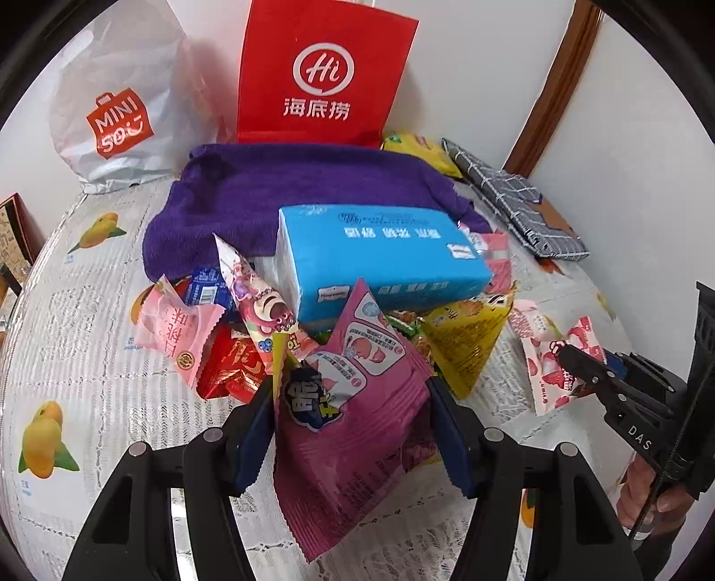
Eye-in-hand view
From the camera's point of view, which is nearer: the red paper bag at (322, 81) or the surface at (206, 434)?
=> The surface at (206, 434) is closer.
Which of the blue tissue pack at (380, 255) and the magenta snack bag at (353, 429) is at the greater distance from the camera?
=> The blue tissue pack is the farther one.
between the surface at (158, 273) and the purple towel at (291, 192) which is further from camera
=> My answer is the purple towel at (291, 192).
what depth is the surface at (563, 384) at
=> The camera is 6.5 inches from the surface at (563, 384).
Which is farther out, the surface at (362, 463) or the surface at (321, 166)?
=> The more distant is the surface at (321, 166).
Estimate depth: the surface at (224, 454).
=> The camera is 2.6 inches from the surface at (224, 454).
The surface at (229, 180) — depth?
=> Approximately 11.7 inches.
